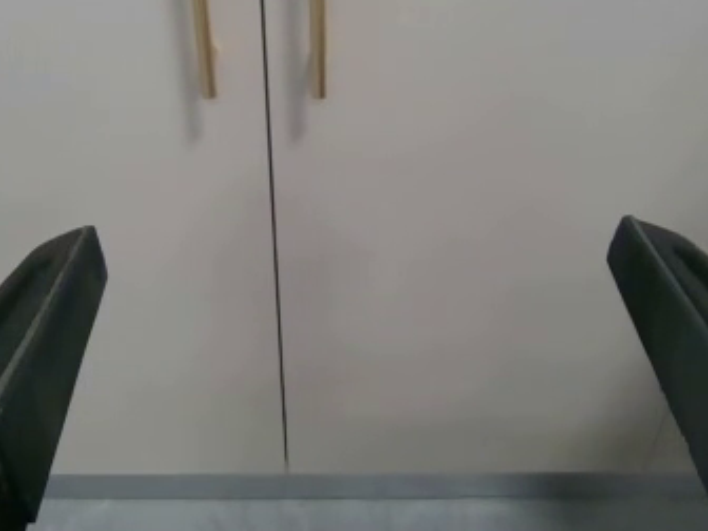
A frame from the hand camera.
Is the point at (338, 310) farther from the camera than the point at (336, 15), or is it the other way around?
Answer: the point at (338, 310)
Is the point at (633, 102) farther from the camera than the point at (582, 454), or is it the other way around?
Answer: the point at (582, 454)
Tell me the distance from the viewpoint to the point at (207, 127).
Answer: 20.7 inches
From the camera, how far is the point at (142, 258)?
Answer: 23.2 inches
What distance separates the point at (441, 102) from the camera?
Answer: 20.9 inches
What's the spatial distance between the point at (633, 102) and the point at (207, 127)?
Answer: 13.0 inches
